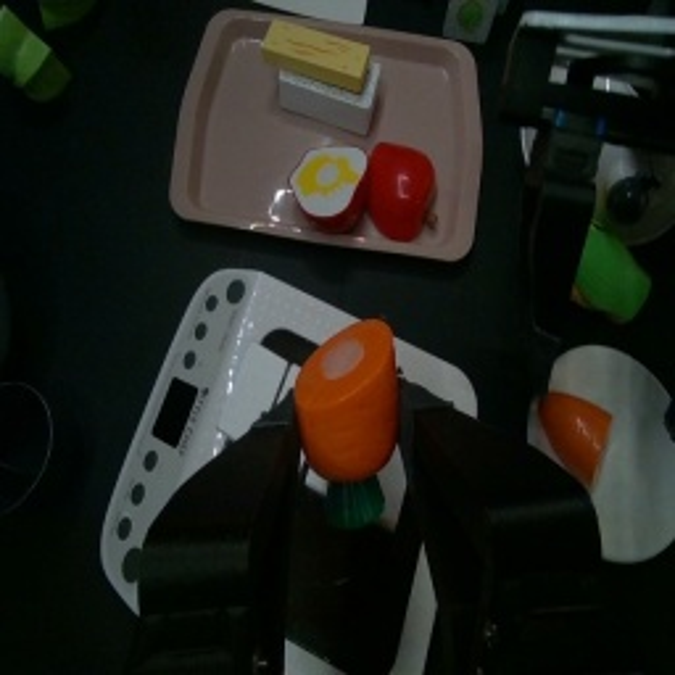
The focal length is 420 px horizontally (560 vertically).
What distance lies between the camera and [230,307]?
0.24 m

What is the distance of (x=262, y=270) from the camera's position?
0.942 feet

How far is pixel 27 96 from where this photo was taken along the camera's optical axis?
0.32m

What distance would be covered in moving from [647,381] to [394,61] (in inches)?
10.25

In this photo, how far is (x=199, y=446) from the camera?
221 millimetres

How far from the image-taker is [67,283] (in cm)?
28.4

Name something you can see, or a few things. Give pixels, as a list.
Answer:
- white board (228, 370)

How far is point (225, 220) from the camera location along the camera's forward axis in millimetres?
288

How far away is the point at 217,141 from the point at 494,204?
8.46 inches

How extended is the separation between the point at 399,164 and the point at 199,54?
18.4 centimetres

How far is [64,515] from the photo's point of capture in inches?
9.37

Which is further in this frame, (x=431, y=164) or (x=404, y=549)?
(x=431, y=164)

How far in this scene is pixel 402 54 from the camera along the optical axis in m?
0.34

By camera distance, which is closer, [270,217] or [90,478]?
[90,478]

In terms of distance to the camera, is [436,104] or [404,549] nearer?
[404,549]

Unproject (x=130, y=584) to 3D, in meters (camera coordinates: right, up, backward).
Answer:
(-0.106, -0.092, -0.207)

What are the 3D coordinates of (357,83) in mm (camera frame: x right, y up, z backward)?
(13, 138, -294)

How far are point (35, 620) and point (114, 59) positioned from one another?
316mm
